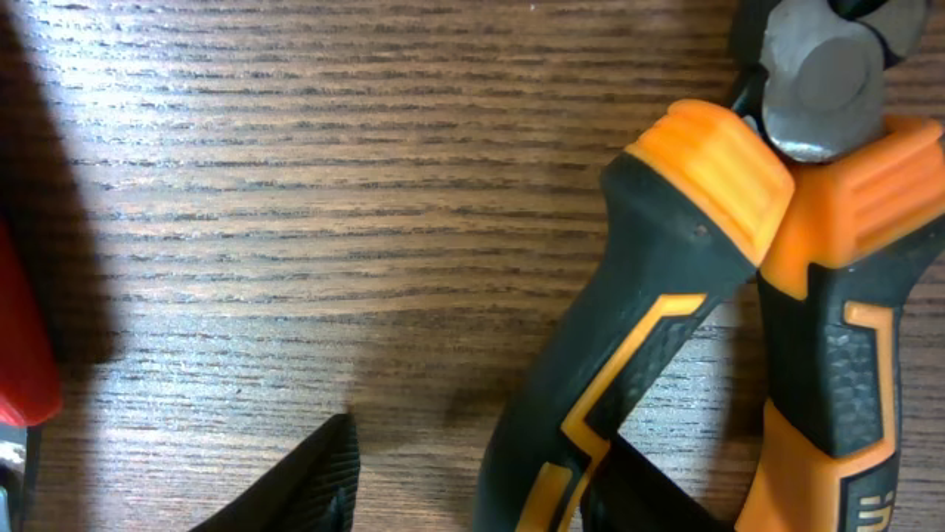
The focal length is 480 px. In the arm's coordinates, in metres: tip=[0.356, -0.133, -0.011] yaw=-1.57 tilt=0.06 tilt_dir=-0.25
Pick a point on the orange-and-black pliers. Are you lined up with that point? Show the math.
Orange-and-black pliers: at (783, 185)
Spot straight below the gripper: (467, 434)
Offset right in the picture: about 0.039 m
Offset up in the picture: about 0.055 m
Picture right, in the arm's axes = (cos(yaw), sin(yaw)) = (cos(-1.57), sin(-1.57)) = (0.001, -1.000)
Picture up, in the arm's axes = (-sin(yaw), cos(yaw)) = (1.000, 0.001)
Move = offset right * picture right + offset up * picture up = 0.039 * (0.001, -1.000) + 0.055 * (1.000, 0.001) = (0.055, -0.039) m
New position = tip + move = (0.356, -0.133) + (0.055, -0.039) = (0.411, -0.172) m
Length of the move = sqrt(0.055^2 + (-0.039)^2) = 0.067 m
Lined up (within 0.02 m)? 0.067 >= 0.02, so no
